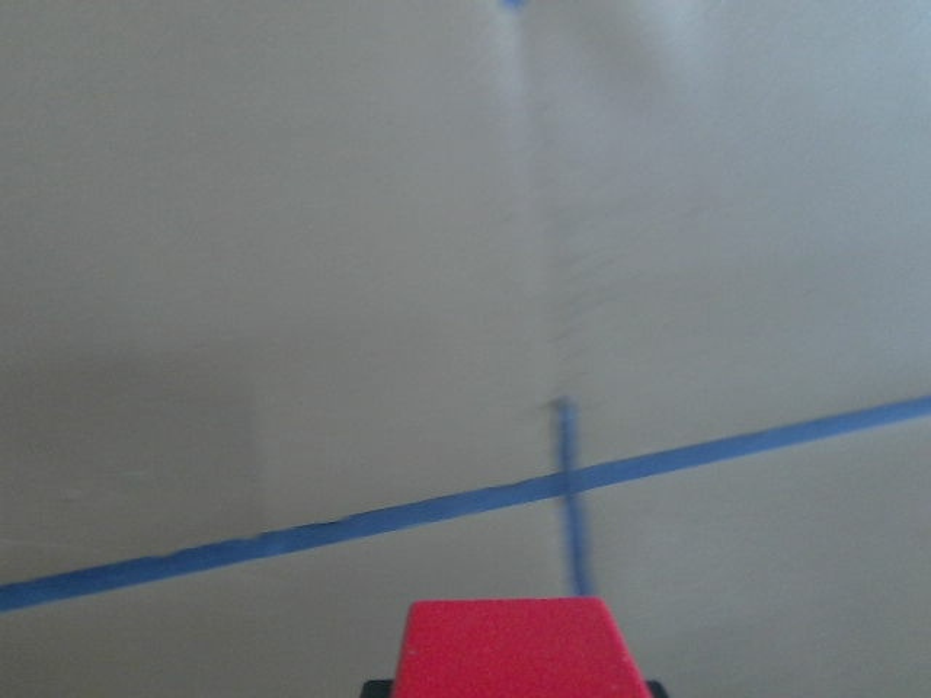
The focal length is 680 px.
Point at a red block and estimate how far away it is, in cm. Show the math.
Pixel: (502, 647)
Endpoints: (403, 647), (626, 647)
Apparent size = 626 - 403 = 223 px
True size ~ 4.8 cm
Distance from the camera = focal length * true size / apparent size = 680 * 4.8 / 223 = 14.6 cm
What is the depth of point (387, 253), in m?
0.286
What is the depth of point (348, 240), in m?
0.282
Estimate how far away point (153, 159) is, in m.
0.264
